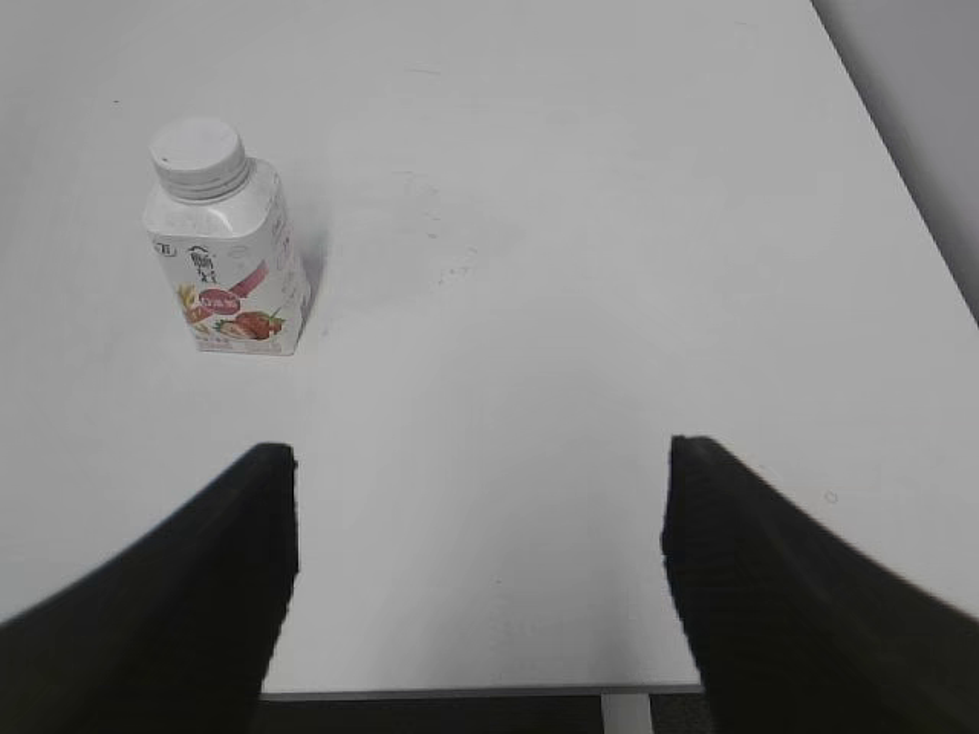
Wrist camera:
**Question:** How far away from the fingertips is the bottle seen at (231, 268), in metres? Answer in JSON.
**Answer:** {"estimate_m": 0.27}

